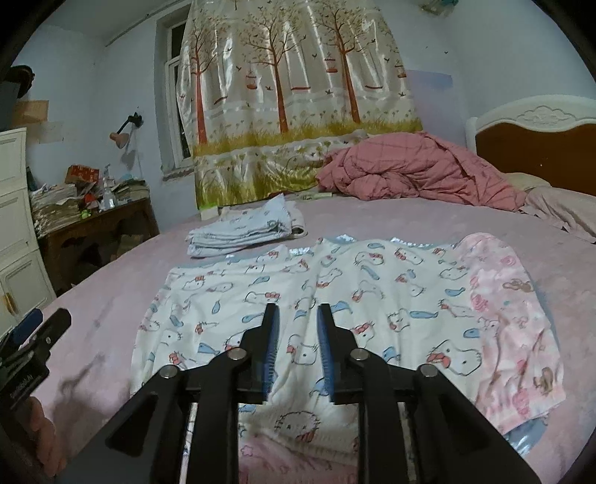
Please tell me the depth of pixel (x=182, y=82) as seen from the camera.
111.8 centimetres
If I'm looking through this camera, how far away is pixel (x=406, y=236)?
48.8 centimetres
how far away is pixel (x=403, y=195) from the camera in this shot
90.7 centimetres
What depth does the camera see pixel (x=229, y=223) at?
68.2 centimetres
